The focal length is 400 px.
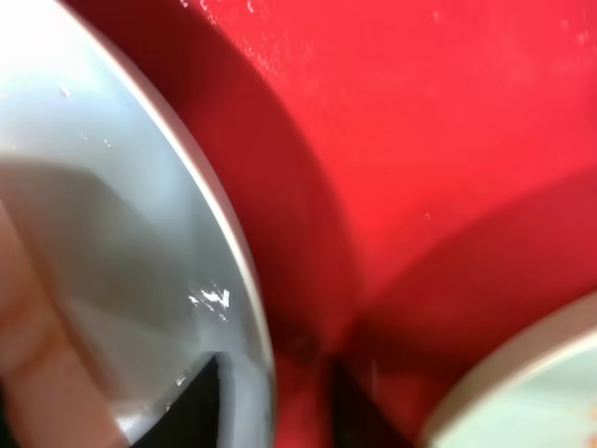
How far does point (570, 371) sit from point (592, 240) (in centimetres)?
2.4

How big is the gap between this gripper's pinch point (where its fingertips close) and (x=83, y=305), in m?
0.052

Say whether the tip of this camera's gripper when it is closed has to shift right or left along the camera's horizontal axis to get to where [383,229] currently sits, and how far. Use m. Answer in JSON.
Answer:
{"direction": "right", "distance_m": 0.023}

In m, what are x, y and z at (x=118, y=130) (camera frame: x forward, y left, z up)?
(0.079, 0.036, 0.019)

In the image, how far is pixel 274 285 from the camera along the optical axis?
0.092 meters

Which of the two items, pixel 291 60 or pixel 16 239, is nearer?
pixel 291 60

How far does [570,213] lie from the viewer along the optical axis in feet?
0.243

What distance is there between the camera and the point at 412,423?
0.098 m

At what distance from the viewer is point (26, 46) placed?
7.5 centimetres

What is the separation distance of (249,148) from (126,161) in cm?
2.6

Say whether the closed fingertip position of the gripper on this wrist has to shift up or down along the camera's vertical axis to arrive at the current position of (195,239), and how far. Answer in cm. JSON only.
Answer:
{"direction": "up", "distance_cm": 3.1}

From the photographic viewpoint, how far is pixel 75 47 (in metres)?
0.074

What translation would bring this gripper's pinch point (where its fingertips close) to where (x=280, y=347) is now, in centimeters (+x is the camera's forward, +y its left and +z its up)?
(0.4, -0.1, 0.4)

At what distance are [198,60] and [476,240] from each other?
0.064 meters

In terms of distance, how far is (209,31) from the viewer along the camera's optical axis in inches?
2.92

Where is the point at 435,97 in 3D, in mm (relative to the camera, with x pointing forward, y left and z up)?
(71, -24, 22)

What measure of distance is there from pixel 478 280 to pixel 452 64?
42 millimetres

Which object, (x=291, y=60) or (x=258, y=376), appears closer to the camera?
(x=291, y=60)

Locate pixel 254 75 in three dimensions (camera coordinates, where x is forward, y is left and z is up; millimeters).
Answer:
(75, 8, 28)

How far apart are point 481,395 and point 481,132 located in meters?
0.050

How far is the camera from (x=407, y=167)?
7.6 cm

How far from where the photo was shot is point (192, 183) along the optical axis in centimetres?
8.0

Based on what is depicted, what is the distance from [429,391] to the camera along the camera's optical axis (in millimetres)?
94
